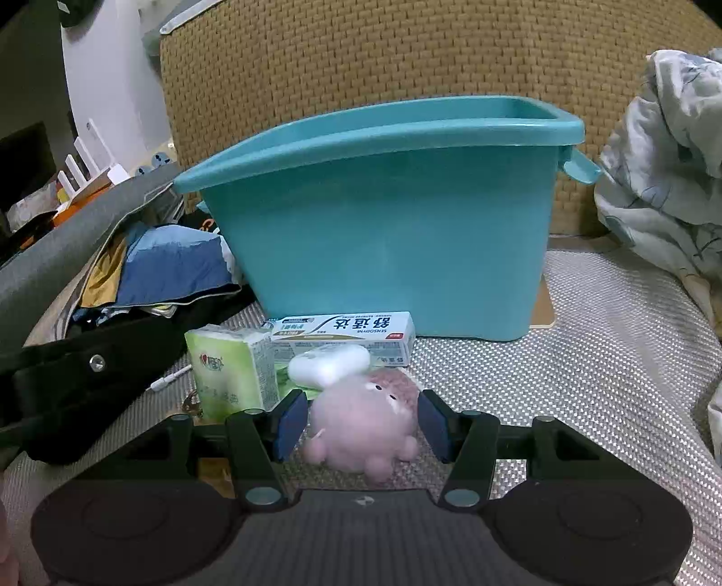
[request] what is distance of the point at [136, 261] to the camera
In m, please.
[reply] around 0.318 m
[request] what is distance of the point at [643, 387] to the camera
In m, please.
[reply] around 0.155 m
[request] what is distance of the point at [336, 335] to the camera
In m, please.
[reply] around 0.229 m
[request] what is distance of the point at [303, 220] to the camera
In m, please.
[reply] around 0.197 m
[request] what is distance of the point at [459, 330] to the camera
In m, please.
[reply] around 0.231 m
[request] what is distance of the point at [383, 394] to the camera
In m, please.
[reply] around 0.167 m
